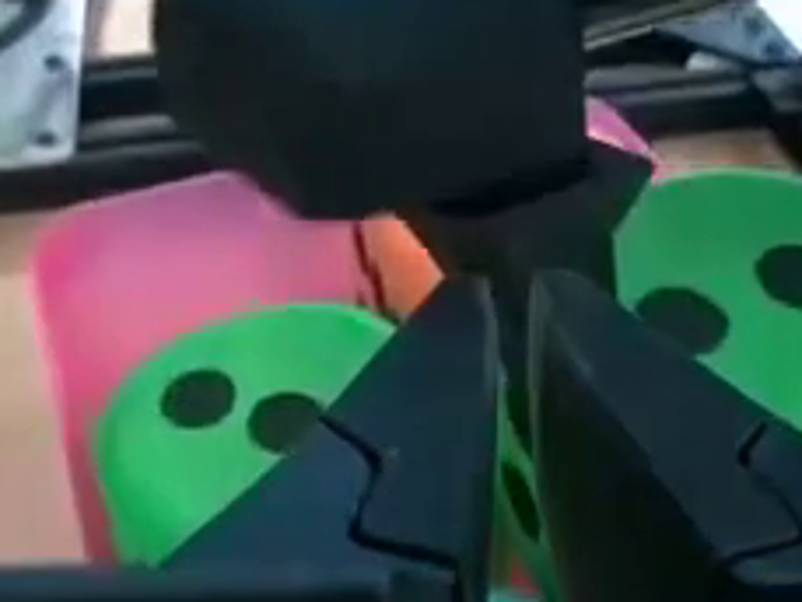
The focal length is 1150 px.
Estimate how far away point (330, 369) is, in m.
0.26
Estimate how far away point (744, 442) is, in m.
0.07
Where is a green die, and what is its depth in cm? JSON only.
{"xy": [211, 411], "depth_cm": 25.4}
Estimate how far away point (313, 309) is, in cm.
28.0
